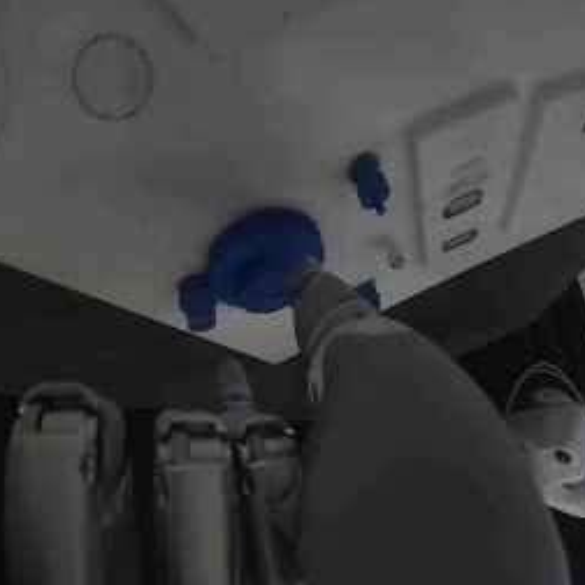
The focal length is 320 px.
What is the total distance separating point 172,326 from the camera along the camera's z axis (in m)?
0.200

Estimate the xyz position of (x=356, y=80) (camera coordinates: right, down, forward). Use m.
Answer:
(0.021, -0.061, 0.103)

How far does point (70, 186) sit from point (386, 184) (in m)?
0.123

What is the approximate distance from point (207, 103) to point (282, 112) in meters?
0.026

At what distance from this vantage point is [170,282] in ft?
0.535

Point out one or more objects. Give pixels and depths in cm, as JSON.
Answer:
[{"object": "small blue peg", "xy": [367, 179], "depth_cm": 13.0}]

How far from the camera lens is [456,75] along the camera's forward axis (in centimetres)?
10.5

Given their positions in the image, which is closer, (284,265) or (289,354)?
(284,265)

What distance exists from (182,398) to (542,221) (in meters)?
0.376

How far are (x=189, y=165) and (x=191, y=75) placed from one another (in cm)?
3.1

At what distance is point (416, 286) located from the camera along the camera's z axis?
26.0 cm

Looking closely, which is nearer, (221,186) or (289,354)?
(221,186)

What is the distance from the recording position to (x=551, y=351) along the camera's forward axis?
1.108 m

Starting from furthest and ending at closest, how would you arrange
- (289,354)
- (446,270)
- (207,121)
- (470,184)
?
(289,354), (446,270), (470,184), (207,121)

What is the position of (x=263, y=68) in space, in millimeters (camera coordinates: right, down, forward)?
(-10, -57, 93)

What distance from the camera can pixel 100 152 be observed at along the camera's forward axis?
94mm

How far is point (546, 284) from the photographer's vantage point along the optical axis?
0.370 m

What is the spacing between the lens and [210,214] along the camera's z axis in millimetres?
136
